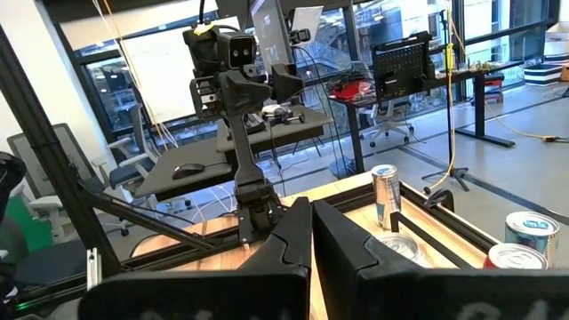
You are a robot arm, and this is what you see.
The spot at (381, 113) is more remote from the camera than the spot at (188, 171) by 2.43 m.
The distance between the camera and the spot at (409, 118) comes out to 4.10 m.
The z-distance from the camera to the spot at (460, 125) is 3.48 m.
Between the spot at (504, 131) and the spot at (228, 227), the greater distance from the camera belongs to the spot at (504, 131).
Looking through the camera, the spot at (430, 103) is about 4.05 m away.
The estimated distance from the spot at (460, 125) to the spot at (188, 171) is 3.45 m.
